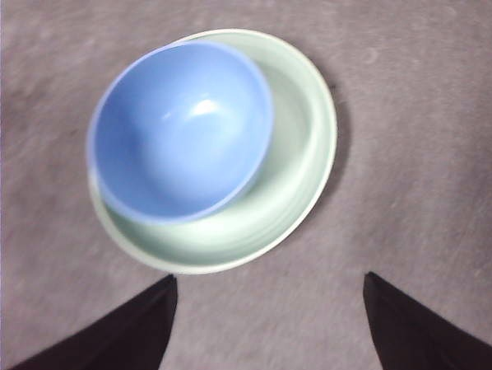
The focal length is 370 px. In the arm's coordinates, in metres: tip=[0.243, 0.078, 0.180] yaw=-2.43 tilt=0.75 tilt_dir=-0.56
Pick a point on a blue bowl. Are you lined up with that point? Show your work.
Blue bowl: pixel (179, 133)
Spot straight below the gripper: (326, 309)
Offset right in the picture ≈ -0.121 m
Offset up in the picture ≈ 0.147 m
Picture right, in the arm's axes = (cos(yaw), sin(yaw)) = (cos(-2.43), sin(-2.43)) = (-0.757, -0.653)
Picture up, in the arm's axes = (-sin(yaw), cos(yaw)) = (0.653, -0.757)
Move = offset right × picture right + offset up × picture up = -0.121 × (-0.757, -0.653) + 0.147 × (0.653, -0.757) = (0.188, -0.032) m
Goal = tip + move = (0.243, 0.078) + (0.188, -0.032) = (0.431, 0.046) m
Distance to move = √(0.188² + (-0.032)²) = 0.191 m
Lined up (within 0.02 m)? 0.191 ≥ 0.02, so no
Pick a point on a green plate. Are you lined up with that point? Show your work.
Green plate: pixel (224, 241)
Spot straight below the gripper: (326, 309)
Offset right in the picture ≈ -0.077 m
Offset up in the picture ≈ 0.050 m
Picture right, in the arm's axes = (cos(yaw), sin(yaw)) = (cos(-2.43), sin(-2.43)) = (-0.757, -0.653)
Picture up, in the arm's axes = (-sin(yaw), cos(yaw)) = (0.653, -0.757)
Move = offset right × picture right + offset up × picture up = -0.077 × (-0.757, -0.653) + 0.050 × (0.653, -0.757) = (0.091, 0.012) m
Goal = tip + move = (0.243, 0.078) + (0.091, 0.012) = (0.334, 0.090) m
Distance to move = √(0.091² + 0.012²) = 0.092 m
Lined up (within 0.02 m)? 0.092 ≥ 0.02, so no
